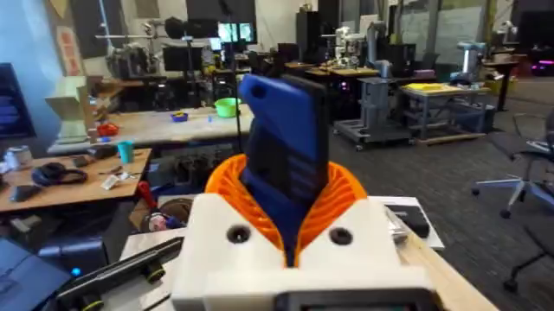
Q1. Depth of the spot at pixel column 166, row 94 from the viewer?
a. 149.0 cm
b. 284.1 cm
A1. b.

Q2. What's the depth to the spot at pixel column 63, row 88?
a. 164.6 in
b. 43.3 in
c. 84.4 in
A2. c.

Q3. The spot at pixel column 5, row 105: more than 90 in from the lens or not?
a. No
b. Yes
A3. a.

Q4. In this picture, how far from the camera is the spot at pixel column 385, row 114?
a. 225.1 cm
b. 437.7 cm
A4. b.

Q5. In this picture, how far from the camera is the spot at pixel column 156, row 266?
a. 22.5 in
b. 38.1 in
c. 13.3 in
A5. c.

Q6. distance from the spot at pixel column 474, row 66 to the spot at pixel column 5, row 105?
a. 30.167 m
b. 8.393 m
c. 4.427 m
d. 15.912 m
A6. c.

